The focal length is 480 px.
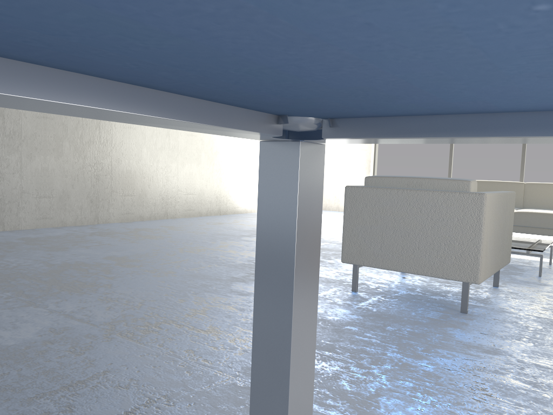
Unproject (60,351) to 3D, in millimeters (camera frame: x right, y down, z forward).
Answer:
(-751, 501, 1667)

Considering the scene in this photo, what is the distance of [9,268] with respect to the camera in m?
2.93

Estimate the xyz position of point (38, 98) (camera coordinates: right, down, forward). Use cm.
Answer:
(-25, -11, 50)

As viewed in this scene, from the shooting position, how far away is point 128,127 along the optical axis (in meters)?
5.52

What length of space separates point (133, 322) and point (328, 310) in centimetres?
90

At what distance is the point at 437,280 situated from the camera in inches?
121

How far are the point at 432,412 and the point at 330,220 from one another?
219 inches

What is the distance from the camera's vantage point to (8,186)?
4.49 metres

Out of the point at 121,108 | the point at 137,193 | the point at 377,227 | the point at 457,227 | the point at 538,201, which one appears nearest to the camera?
the point at 121,108

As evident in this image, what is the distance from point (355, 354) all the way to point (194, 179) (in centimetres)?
499

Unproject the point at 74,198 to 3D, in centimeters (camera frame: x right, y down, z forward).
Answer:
(-213, -10, 504)

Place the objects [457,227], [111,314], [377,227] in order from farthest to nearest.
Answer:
[377,227] → [457,227] → [111,314]

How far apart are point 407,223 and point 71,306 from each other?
1688 mm

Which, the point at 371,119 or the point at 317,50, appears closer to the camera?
the point at 317,50

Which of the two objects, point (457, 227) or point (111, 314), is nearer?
point (111, 314)

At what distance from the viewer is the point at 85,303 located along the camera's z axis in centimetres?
226

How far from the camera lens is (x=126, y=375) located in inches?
58.8

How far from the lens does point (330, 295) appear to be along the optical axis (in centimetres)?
258

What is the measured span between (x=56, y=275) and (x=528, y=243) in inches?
131

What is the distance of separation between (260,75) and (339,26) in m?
0.19

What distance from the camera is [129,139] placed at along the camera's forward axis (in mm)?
5555

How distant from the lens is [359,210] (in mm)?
2634

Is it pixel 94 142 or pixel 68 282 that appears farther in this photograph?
pixel 94 142
